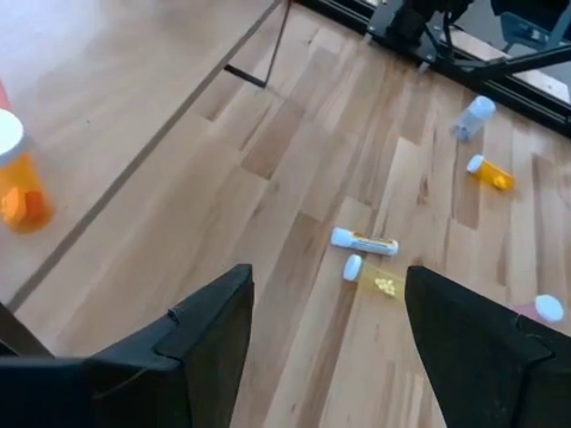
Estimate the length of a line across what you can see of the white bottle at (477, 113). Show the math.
Physical span ~ 6.7 cm
Edges: (457, 136), (489, 100)
Span in pixels = sqrt((489 - 457)**2 + (136 - 100)**2) = 48 px
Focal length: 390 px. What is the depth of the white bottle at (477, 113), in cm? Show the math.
Depth = focal length * physical span / span in pixels = 390 * 6.7 / 48 = 54.4 cm
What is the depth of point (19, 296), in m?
0.18
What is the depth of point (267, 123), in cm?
48.4
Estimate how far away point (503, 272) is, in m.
0.47
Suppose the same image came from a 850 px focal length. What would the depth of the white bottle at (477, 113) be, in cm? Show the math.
Depth = focal length * physical span / span in pixels = 850 * 6.7 / 48 = 118.6 cm
